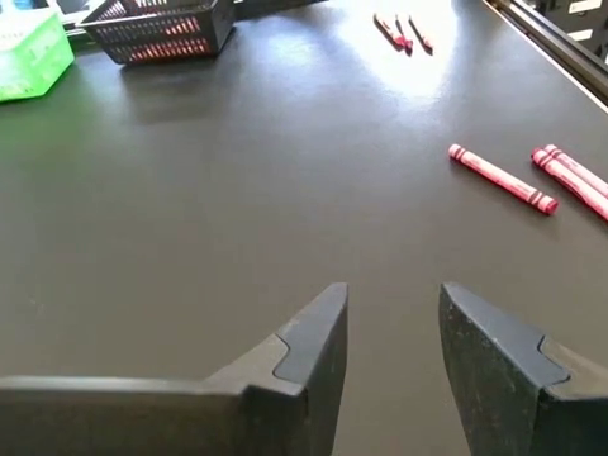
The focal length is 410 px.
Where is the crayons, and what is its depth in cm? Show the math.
Pixel: (503, 179)
Edges: (448, 149), (555, 210)
Span in the image = sqrt((555 - 448)**2 + (210 - 149)**2) = 123 px
Actual span ~ 8.1 cm
Distance = focal length * actual span / span in the image = 410 * 8.1 / 123 = 27.0 cm
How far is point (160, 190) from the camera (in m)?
0.30
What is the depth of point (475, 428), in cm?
7.9
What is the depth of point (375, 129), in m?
0.32
